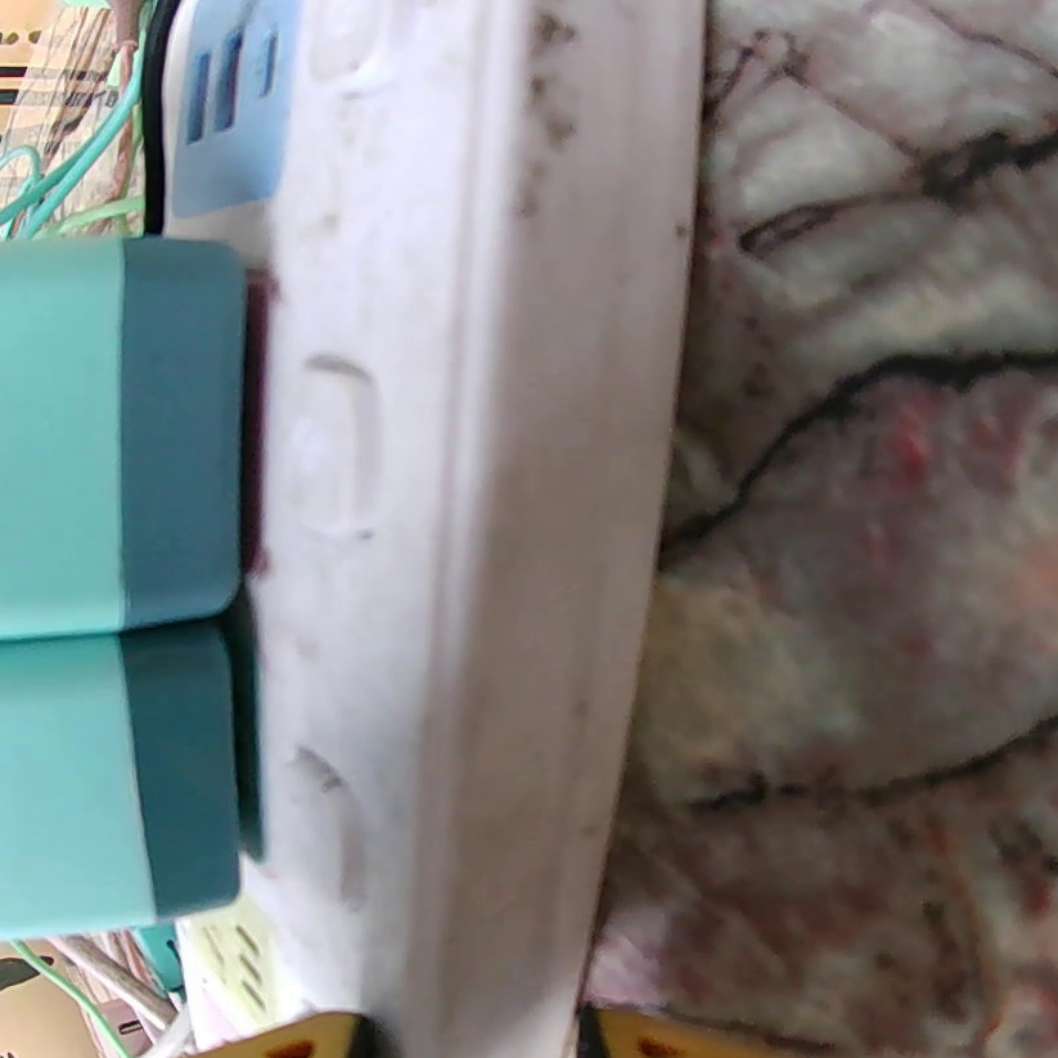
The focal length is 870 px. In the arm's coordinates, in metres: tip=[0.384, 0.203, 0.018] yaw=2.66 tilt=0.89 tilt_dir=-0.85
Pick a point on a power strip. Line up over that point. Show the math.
Power strip: at (490, 394)
Spot straight below the gripper: (509, 976)
Gap right in the image ≈ 0.008 m (measured in the arm's xy plane; from this camera angle, the point appears left of the landing spot)
Gap up in the image ≈ 0.065 m
Image right, in the arm's axes = (cos(yaw), sin(yaw)) = (cos(2.66), sin(2.66)) = (-0.886, 0.463)
Image up, in the arm's axes = (-sin(yaw), cos(yaw)) = (-0.463, -0.886)
Move = gap right × image right + gap up × image up = 0.008 × (-0.886, 0.463) + 0.065 × (-0.463, -0.886) = (-0.037, -0.054) m
Target = tip + move = (0.384, 0.203) + (-0.037, -0.054) = (0.347, 0.149) m
Length of the move = √((-0.037)² + (-0.054)²) = 0.065 m
Already lined up (within 0.02 m)? 0.065 ≥ 0.02, so no
